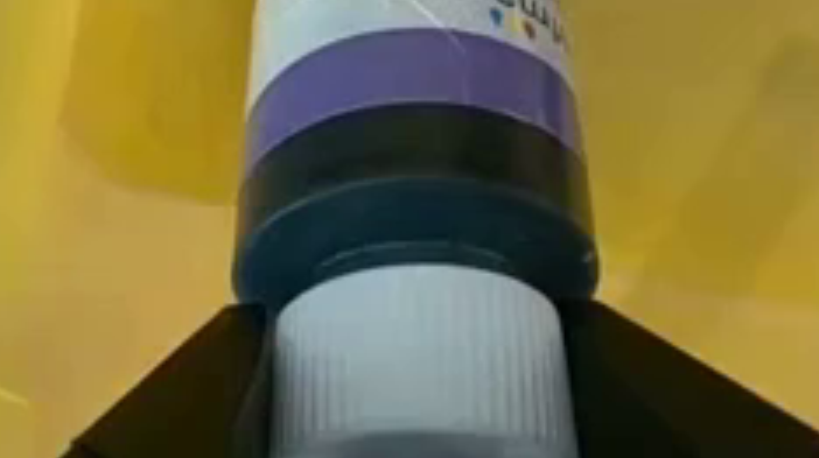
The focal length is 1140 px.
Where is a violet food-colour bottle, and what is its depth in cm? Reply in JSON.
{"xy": [414, 201], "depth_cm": 9.8}
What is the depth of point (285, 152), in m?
0.105
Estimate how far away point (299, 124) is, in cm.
10.6
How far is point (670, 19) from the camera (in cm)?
18.7
